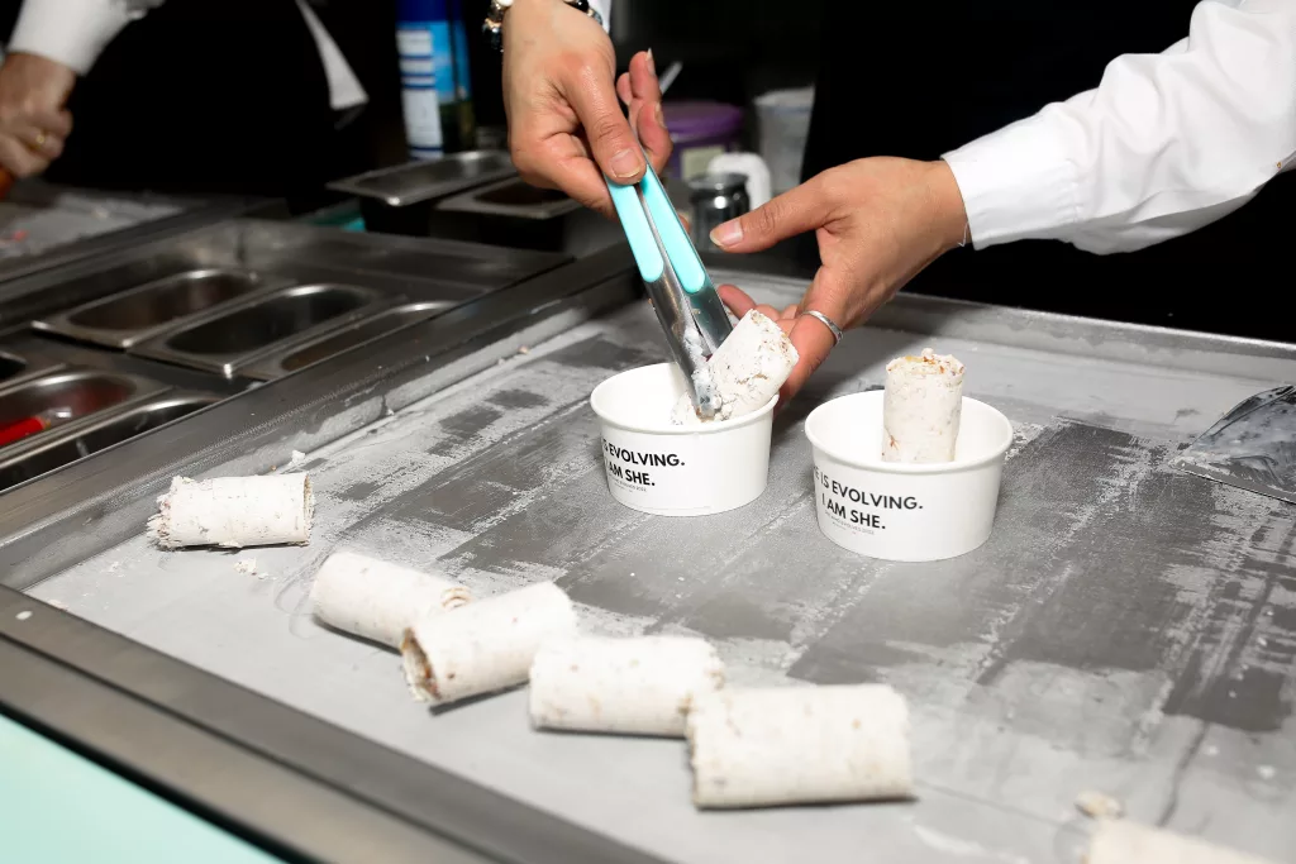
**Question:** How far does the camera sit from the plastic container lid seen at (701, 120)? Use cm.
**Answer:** around 139.1 cm

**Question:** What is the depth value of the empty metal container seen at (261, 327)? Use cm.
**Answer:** around 109.6 cm

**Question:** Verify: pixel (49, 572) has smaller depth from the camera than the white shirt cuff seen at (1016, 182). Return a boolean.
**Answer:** true

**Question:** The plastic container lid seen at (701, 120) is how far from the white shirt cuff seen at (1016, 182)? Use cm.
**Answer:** around 52.9 cm

